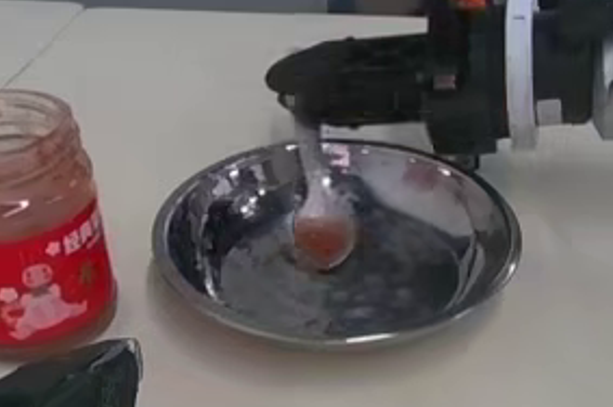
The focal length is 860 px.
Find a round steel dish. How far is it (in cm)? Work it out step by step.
Pixel: (438, 245)
Edge pixels: (154, 244), (518, 244)
Span in the image = 518 - 154 = 364 px
Actual span ≈ 13.7 cm
Depth = focal length * actual span / span in the image = 860 * 13.7 / 364 = 32.4 cm
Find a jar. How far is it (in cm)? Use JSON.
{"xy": [5, 202], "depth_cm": 26.5}
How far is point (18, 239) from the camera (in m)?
0.27
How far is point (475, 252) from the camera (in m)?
0.34
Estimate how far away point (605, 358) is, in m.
0.31
